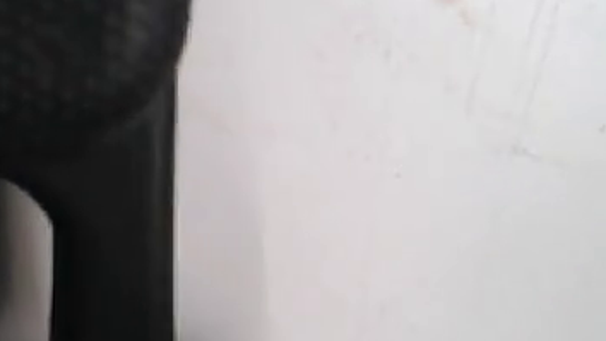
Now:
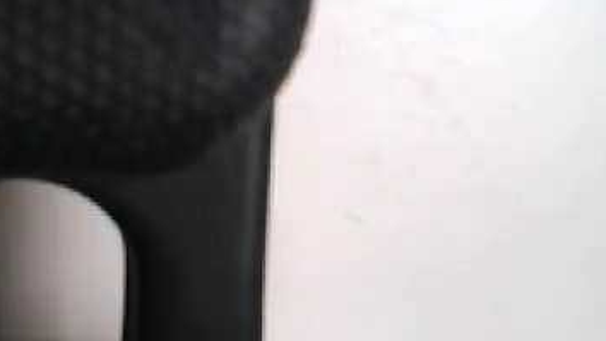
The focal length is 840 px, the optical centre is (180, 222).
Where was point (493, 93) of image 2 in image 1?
out of view
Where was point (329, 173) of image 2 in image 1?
out of view
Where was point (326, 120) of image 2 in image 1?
out of view
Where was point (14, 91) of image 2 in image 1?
moved
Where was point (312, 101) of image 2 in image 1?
out of view
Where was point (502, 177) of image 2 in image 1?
out of view
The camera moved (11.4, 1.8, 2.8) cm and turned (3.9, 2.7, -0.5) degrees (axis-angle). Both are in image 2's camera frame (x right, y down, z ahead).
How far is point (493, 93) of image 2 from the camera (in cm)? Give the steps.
Match in image 1: out of view, so can't triangulate
Depth: about 15.0 cm
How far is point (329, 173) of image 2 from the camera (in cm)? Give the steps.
Match in image 1: out of view, so can't triangulate
Depth: about 14.7 cm
